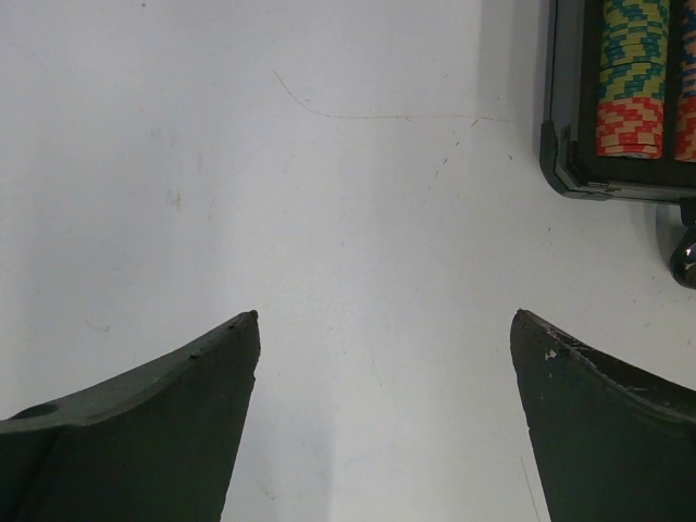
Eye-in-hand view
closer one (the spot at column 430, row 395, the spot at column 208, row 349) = spot at column 208, row 349
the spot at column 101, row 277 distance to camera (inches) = 12.3
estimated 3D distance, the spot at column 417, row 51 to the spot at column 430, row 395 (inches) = 9.3
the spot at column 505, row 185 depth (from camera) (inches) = 12.5
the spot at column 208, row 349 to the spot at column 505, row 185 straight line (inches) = 10.3
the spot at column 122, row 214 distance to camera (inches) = 12.3
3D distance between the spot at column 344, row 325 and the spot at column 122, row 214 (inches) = 6.3
